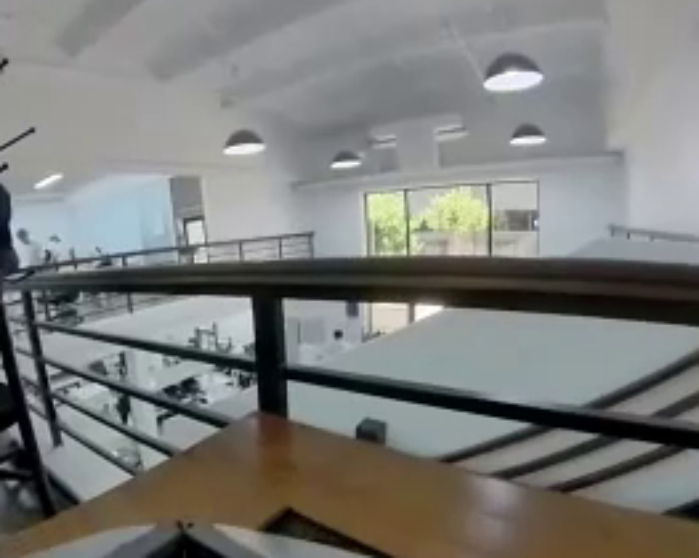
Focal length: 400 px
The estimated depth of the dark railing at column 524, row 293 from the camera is 0.67 metres.
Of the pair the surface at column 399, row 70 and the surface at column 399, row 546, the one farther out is the surface at column 399, row 70.
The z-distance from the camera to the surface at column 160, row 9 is 3.93 metres.
